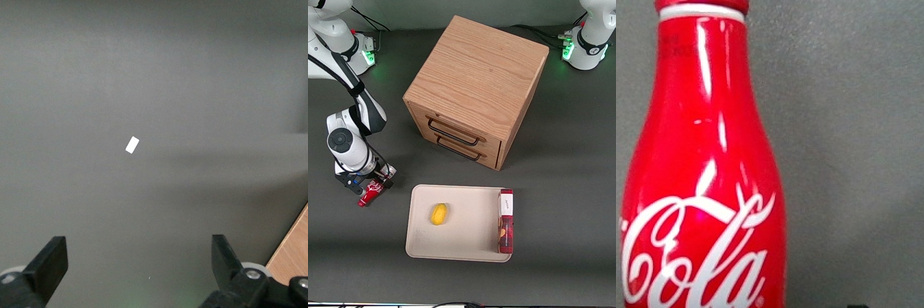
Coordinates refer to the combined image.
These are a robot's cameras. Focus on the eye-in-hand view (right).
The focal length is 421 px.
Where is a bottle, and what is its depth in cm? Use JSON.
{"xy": [703, 222], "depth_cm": 11.0}
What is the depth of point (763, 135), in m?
0.126
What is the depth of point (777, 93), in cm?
15.6
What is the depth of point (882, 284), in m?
0.160
